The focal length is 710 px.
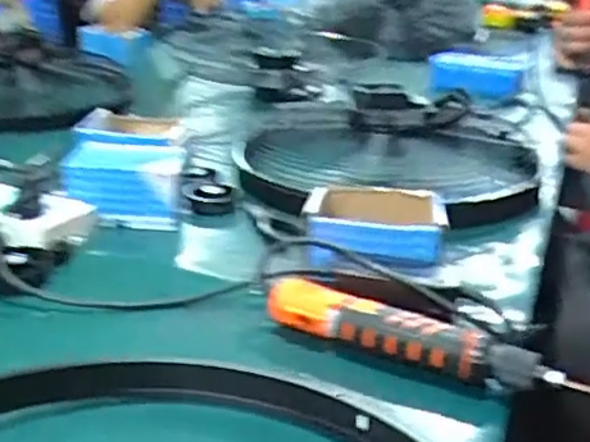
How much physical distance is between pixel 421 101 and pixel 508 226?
9.46 inches

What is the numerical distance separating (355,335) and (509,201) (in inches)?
14.71

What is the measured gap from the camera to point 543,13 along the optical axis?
2244 mm

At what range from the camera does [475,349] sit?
1.844 ft

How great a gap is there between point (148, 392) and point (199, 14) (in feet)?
5.733

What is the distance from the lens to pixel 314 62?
5.065ft

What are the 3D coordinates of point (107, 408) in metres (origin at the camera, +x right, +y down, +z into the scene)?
(-0.144, 0.143, 0.540)

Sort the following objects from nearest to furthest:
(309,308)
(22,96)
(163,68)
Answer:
(309,308) → (22,96) → (163,68)

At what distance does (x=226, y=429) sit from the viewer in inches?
20.64

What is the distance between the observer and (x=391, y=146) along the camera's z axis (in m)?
0.969

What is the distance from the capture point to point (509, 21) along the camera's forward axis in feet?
7.144

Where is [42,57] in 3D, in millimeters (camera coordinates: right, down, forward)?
(-493, -321, 1376)

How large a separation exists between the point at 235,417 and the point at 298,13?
1769 millimetres

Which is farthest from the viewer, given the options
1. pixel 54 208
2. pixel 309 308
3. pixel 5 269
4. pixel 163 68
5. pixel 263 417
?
pixel 163 68

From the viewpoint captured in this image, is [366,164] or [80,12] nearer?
[366,164]

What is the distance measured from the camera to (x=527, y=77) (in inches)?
60.48

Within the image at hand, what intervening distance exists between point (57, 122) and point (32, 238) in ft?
1.679

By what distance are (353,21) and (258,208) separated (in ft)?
4.038

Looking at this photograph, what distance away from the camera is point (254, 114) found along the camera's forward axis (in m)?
1.270

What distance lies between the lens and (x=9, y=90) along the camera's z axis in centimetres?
132.3

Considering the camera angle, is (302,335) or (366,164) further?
(366,164)

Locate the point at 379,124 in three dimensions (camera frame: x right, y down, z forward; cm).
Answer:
(11.4, -13.1, 98.0)

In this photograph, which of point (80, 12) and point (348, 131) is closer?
point (348, 131)
